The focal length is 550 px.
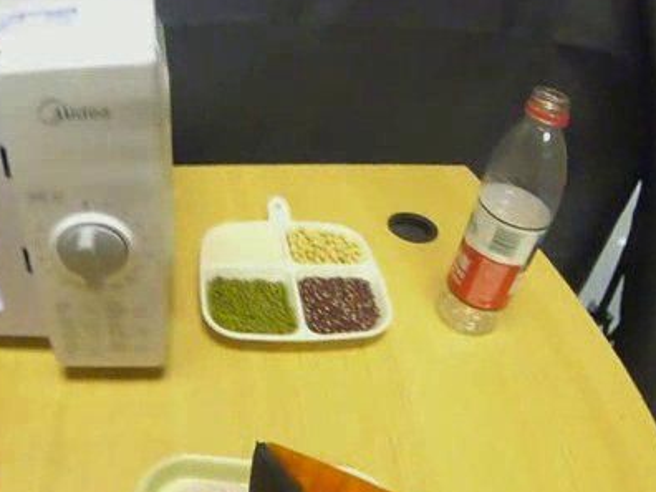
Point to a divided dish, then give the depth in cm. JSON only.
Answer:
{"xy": [292, 287], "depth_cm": 43.4}

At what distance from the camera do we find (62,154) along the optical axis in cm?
21.9

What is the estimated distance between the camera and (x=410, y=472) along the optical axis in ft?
1.049

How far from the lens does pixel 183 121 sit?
2.031 ft

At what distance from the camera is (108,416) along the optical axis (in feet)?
1.018

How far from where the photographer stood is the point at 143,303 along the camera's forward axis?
29.6cm

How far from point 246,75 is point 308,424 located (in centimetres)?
46.7

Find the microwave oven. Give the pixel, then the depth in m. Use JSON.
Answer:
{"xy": [77, 126], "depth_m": 0.212}

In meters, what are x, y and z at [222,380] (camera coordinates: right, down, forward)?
(-0.070, 0.108, 0.359)

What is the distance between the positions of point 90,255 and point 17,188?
0.185ft

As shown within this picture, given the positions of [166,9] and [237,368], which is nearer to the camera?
[237,368]

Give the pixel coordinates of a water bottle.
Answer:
[506, 217]

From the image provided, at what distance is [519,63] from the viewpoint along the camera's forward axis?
713 mm

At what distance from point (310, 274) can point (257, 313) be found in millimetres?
70

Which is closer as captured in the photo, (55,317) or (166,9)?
(55,317)

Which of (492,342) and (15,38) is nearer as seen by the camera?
(15,38)

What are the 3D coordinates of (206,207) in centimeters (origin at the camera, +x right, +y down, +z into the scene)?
(-12.5, -4.4, 53.1)

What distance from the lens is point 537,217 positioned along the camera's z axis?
0.361m

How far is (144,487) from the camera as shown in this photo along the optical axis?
0.876 feet

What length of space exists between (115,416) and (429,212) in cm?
41.1
